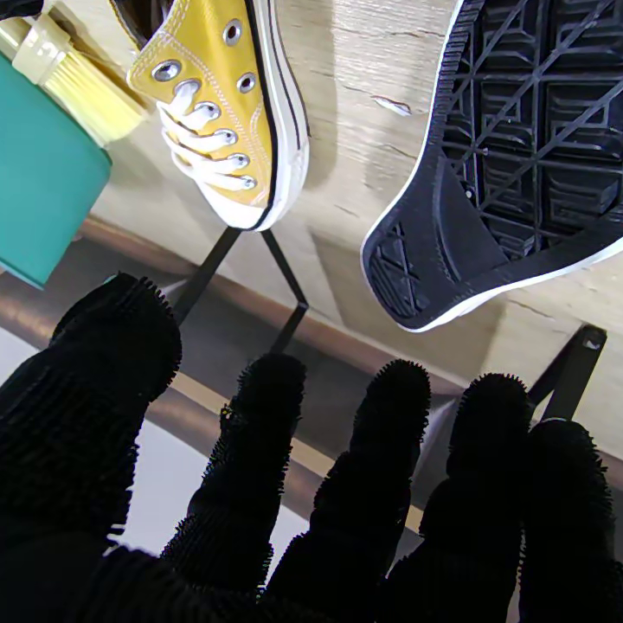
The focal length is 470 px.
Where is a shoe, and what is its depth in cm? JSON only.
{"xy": [209, 67], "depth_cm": 20.0}
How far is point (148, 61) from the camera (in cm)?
19.0
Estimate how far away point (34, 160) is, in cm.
41.8
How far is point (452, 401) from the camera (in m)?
0.529
